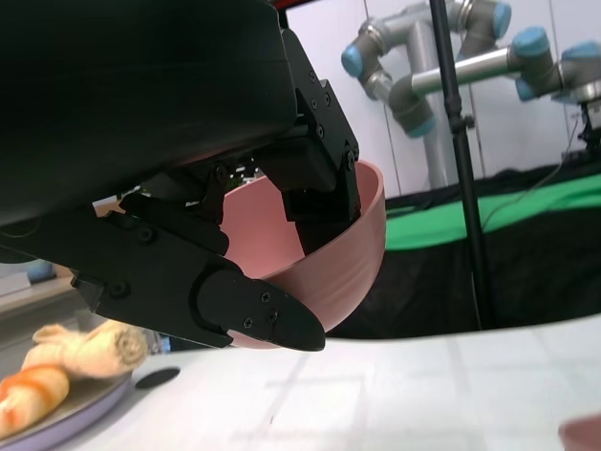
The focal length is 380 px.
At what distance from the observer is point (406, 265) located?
27.51 inches

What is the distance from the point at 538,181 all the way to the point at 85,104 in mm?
1060

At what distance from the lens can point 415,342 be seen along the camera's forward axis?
1.449 ft

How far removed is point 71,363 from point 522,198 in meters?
0.792

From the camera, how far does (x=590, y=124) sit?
98.7 cm

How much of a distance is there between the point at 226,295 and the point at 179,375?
0.386 m

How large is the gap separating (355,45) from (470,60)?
0.741 metres

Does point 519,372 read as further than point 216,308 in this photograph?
Yes

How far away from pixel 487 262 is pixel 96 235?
725mm

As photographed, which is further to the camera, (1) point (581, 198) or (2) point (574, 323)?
(1) point (581, 198)

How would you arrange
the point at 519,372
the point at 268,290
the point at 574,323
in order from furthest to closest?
the point at 574,323 → the point at 519,372 → the point at 268,290

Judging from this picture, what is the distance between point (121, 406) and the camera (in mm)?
381

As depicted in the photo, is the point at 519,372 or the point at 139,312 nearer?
the point at 139,312

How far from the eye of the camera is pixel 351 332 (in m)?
0.736

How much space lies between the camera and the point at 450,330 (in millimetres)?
690

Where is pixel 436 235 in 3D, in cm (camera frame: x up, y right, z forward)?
(-1.9, 25.0, 69.5)

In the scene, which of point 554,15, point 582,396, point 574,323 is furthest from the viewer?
point 554,15

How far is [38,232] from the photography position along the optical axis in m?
0.074

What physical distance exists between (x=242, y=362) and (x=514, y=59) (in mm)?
1028

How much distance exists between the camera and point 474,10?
1392 mm

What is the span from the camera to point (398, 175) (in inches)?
72.82

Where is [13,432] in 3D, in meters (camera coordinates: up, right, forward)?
(-0.168, -0.232, 0.307)

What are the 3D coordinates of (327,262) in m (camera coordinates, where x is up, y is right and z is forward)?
(-0.013, 0.010, 0.136)
